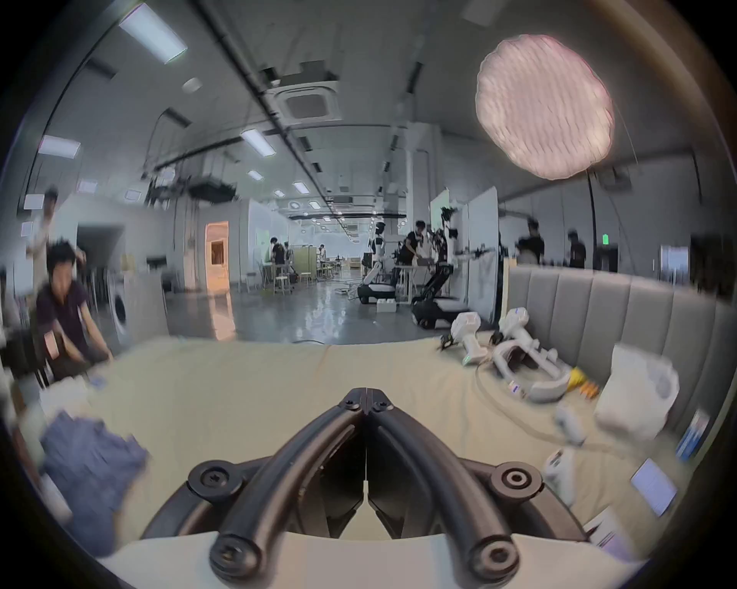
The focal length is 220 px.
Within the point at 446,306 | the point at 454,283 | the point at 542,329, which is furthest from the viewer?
the point at 454,283

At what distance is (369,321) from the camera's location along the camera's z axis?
2994 mm

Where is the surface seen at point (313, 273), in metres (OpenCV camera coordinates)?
(-1.675, -0.632, 6.387)

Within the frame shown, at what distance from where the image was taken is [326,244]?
268.80 inches

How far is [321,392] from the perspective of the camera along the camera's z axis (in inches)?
22.95

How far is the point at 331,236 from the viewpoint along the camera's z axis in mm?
6773

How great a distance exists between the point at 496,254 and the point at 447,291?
70.92 inches

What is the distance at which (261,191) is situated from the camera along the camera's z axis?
6364 millimetres

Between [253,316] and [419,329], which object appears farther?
[253,316]

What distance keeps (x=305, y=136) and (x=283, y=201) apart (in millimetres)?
2446

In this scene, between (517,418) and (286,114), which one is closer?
(517,418)

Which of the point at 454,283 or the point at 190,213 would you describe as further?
the point at 190,213

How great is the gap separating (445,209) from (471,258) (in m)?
0.691

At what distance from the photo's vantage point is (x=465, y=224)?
10.406ft

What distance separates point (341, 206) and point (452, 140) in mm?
4212

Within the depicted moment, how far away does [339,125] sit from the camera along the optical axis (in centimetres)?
480.4

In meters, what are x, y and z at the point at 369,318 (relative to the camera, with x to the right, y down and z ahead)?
(0.003, 0.343, 3.175)

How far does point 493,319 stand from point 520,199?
21.683 ft

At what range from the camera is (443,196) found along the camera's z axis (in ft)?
11.301

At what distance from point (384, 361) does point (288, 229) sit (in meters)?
7.024

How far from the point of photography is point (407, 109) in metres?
3.645

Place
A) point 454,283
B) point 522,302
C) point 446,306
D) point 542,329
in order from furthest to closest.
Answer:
point 454,283
point 446,306
point 522,302
point 542,329

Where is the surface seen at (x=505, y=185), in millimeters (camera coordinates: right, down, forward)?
(4775, -3829, 6018)
